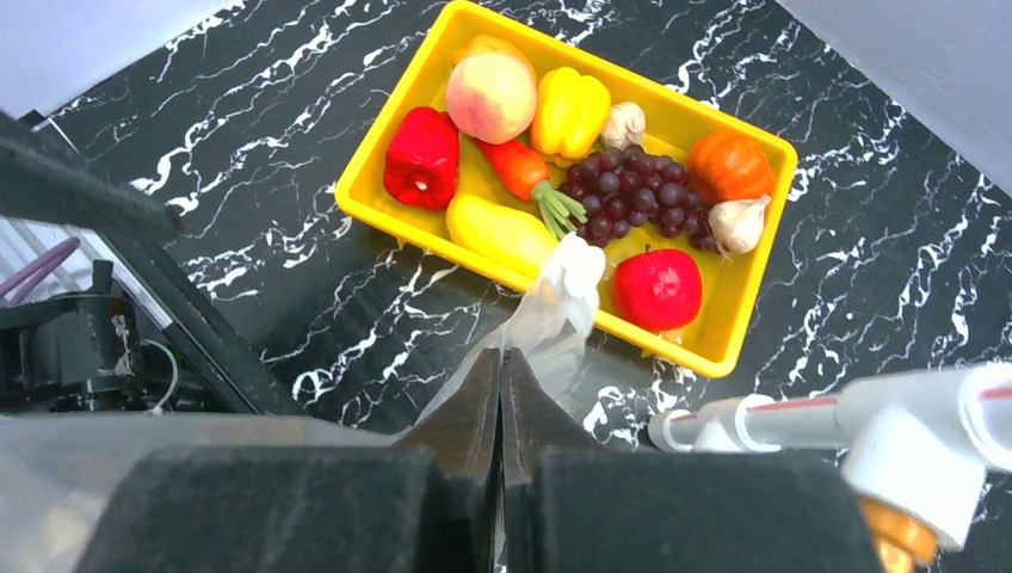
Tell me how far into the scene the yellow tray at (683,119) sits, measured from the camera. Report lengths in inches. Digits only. 20.1
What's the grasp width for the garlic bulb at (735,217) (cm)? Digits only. 4.3
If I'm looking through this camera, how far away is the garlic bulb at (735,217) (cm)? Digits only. 45.2
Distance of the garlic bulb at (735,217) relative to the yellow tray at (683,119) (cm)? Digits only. 12.4
